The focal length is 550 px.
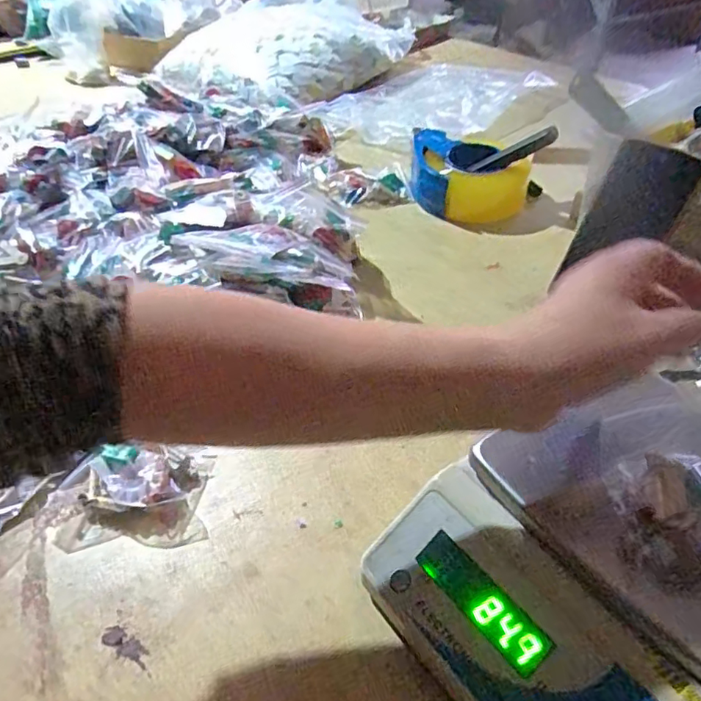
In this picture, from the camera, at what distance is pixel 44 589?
14.24 inches

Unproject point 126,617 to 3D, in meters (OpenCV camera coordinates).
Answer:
(-0.143, 0.171, 0.348)

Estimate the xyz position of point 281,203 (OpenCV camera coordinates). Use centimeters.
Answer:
(-7.6, -16.0, 59.5)

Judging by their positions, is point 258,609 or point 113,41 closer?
point 258,609

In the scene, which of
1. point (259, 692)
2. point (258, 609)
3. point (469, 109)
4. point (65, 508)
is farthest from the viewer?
point (469, 109)

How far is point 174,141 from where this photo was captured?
0.69 m

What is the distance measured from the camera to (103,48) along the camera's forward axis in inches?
45.36

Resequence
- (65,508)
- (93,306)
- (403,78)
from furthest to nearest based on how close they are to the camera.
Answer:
(403,78) → (65,508) → (93,306)

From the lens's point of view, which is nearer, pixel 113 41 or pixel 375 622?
pixel 375 622

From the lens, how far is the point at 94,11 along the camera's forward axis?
1.23 meters

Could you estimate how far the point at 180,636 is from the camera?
339 millimetres

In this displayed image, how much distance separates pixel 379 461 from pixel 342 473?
1.23 inches

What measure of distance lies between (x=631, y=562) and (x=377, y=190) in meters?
0.56

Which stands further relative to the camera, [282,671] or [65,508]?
[65,508]

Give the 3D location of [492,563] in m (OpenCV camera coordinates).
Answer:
(0.082, 0.122, 0.313)

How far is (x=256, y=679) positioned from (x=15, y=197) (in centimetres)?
61.5

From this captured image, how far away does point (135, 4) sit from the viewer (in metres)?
1.19

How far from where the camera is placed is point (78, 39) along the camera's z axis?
117.9cm

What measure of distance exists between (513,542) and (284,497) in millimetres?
173

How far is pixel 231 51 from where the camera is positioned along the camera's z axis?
3.252 ft

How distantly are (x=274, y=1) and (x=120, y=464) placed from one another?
1087 mm

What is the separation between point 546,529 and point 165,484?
0.859ft

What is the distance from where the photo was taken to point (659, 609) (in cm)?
26.9
